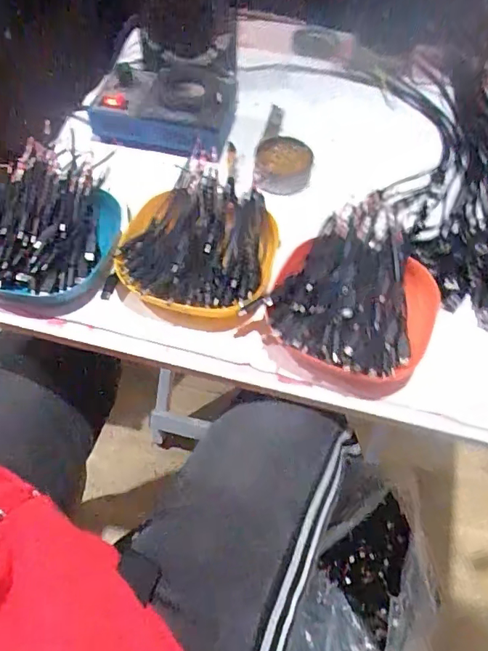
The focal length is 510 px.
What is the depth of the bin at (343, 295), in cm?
44.0
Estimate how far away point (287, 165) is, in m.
0.527
